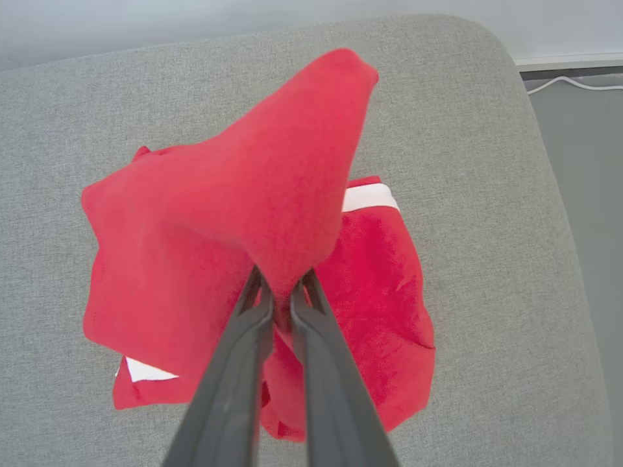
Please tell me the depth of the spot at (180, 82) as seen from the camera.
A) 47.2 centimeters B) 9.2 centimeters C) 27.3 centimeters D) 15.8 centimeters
C)
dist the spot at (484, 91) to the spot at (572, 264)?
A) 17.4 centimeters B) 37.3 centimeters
A)
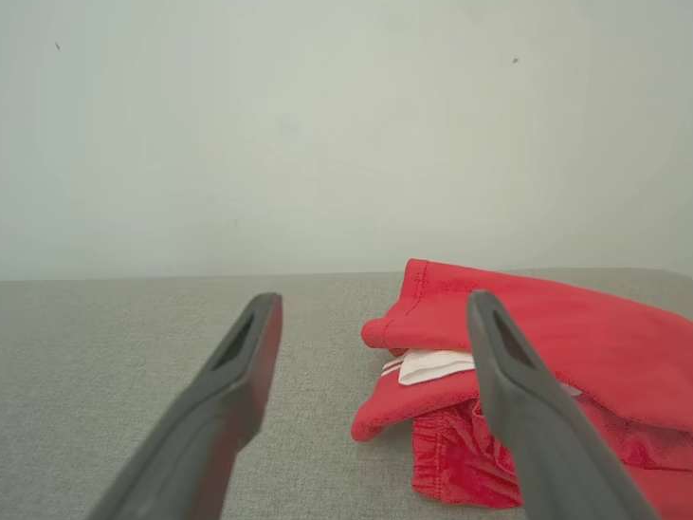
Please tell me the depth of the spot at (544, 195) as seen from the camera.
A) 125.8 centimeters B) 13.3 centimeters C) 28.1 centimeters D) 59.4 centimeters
D)
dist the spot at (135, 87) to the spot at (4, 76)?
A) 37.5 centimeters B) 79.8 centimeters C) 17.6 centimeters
C)
